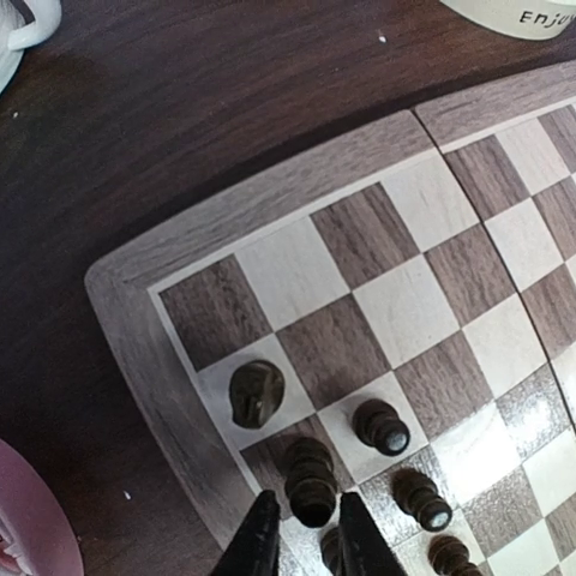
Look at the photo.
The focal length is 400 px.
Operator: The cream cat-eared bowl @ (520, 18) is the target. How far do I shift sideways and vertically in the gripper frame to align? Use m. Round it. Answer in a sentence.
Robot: To center the cream cat-eared bowl @ (520, 18) on the tool axis, the gripper moves 0.12 m right and 0.16 m up.
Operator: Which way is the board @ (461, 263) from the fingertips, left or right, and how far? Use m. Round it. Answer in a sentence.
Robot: The left/right gap between the gripper fingers and the board @ (461, 263) measures 0.06 m right.
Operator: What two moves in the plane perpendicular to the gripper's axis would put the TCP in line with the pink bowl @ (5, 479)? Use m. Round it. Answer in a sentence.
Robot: In the gripper frame, pointing the fingers straight at the pink bowl @ (5, 479) calls for a shift of 0.12 m left and 0.03 m down.
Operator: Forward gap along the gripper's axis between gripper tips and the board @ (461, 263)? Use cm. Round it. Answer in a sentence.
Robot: Counting only the direction the gripper points, the board @ (461, 263) is ahead of the jaw tips by 7 cm.
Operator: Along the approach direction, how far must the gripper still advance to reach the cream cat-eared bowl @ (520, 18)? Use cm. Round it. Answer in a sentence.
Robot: Counting only the direction the gripper points, the cream cat-eared bowl @ (520, 18) is ahead of the jaw tips by 16 cm.
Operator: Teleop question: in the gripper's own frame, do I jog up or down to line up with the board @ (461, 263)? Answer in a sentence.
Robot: To aim directly at the board @ (461, 263), the end effector must shift, in its own frame, up.
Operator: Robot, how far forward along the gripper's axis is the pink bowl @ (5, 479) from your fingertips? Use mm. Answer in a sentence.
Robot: The fingertips would draw even with the pink bowl @ (5, 479) after a forward move of 17 mm.
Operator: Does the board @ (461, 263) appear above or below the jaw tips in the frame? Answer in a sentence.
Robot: The board @ (461, 263) appears above the jaw tips in the frame.
